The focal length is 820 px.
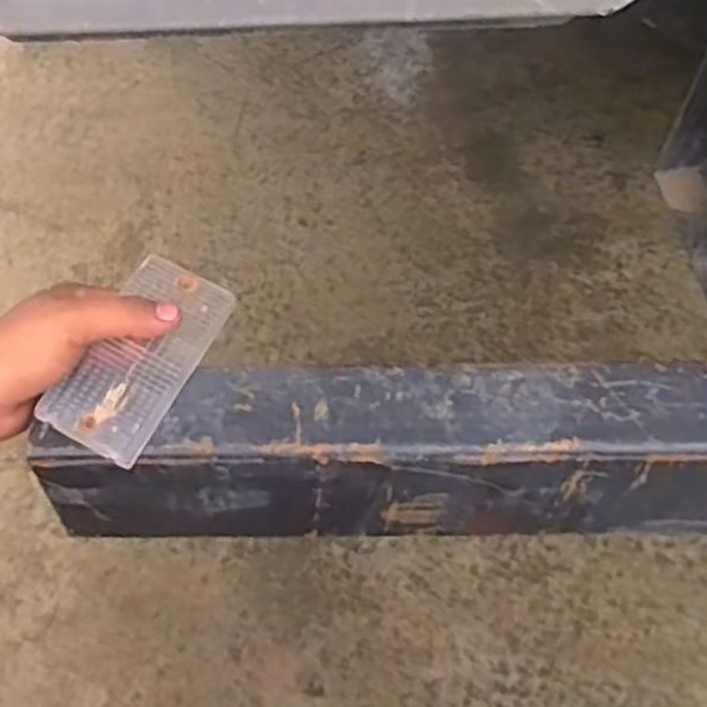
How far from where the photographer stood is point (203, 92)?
1338mm

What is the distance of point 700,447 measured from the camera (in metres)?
0.474

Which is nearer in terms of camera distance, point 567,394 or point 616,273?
point 567,394

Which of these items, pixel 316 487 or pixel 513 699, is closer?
pixel 316 487

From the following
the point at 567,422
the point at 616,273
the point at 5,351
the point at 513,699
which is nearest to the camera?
the point at 5,351

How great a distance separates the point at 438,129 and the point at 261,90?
0.994 ft

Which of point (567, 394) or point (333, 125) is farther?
point (333, 125)

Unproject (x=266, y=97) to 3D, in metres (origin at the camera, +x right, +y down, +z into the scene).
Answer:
(-0.148, -0.430, 1.336)

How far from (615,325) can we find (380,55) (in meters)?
0.623

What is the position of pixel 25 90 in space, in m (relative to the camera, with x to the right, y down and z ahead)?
(-0.566, -0.454, 1.328)

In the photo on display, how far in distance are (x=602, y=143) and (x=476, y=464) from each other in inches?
38.83

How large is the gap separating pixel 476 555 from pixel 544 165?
62.7 centimetres

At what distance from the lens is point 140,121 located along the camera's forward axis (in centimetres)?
129.8

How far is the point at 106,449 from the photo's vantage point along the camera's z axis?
1.429 ft

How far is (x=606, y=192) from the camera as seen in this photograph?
49.66 inches

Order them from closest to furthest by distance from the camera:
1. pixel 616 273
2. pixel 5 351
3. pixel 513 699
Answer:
pixel 5 351
pixel 513 699
pixel 616 273

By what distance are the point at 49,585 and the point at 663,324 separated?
83.5 centimetres

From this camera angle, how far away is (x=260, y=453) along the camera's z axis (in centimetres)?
45.4

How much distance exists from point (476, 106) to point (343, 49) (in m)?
0.257

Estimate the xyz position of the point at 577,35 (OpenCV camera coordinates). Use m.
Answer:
(0.380, -0.551, 1.431)

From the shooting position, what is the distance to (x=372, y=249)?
118.2 cm

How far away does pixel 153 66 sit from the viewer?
1364mm

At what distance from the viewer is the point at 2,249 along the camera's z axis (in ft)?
3.751
